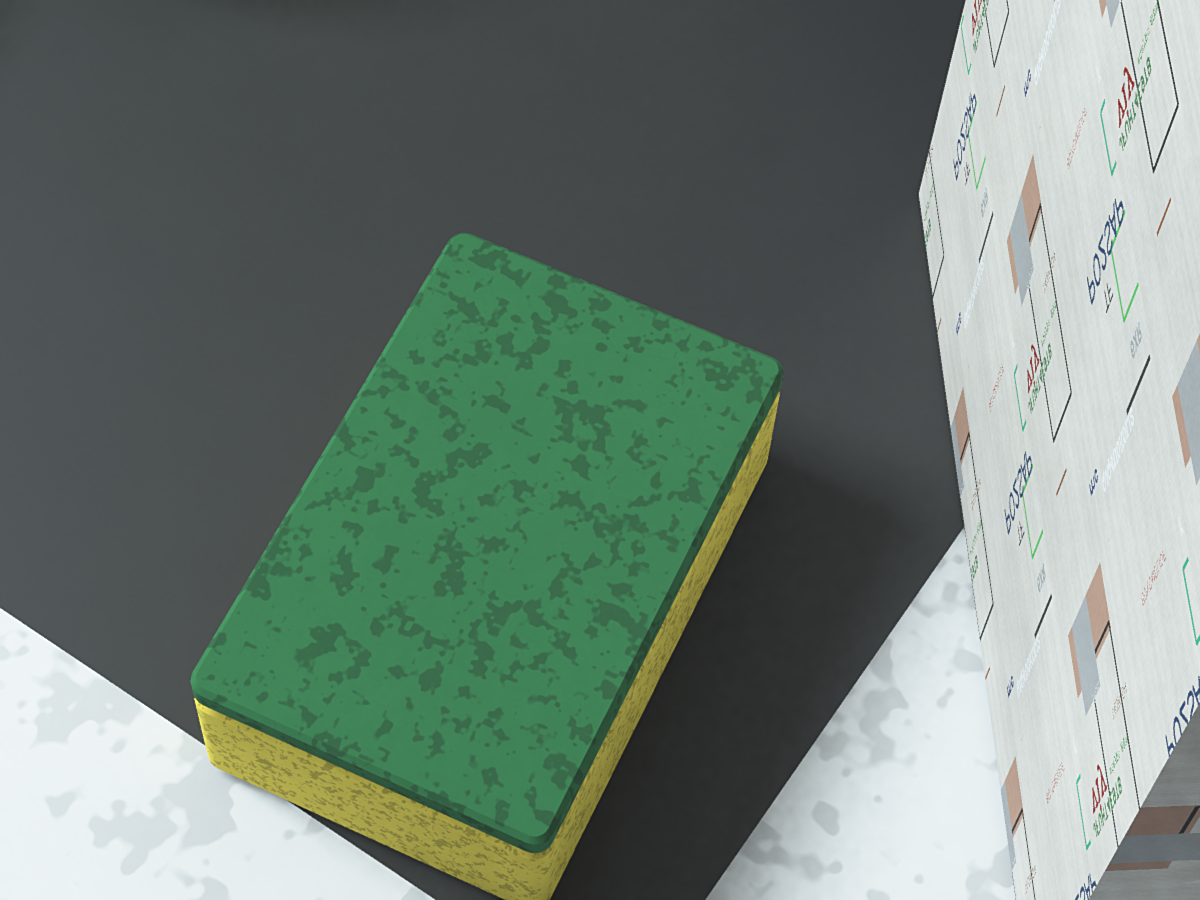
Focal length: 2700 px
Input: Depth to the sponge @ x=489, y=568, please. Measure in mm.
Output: 464mm
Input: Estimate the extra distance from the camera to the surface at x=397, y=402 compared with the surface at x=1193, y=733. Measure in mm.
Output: 117mm
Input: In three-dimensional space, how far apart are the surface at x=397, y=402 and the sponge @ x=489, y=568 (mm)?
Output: 37mm
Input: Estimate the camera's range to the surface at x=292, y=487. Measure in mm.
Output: 509mm
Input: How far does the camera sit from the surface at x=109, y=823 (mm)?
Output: 475mm
